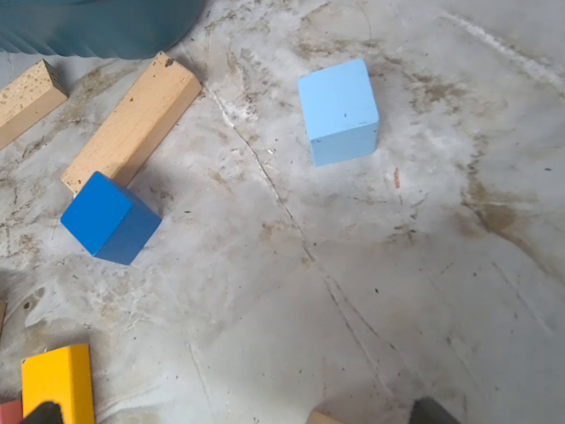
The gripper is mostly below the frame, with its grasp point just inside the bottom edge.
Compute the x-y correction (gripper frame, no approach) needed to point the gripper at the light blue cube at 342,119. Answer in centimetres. Right by 4.2 cm and up by 5.1 cm.
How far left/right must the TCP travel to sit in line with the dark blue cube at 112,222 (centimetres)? Left by 6.0 cm.
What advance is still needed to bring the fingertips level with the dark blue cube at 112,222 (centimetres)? 8.8 cm.
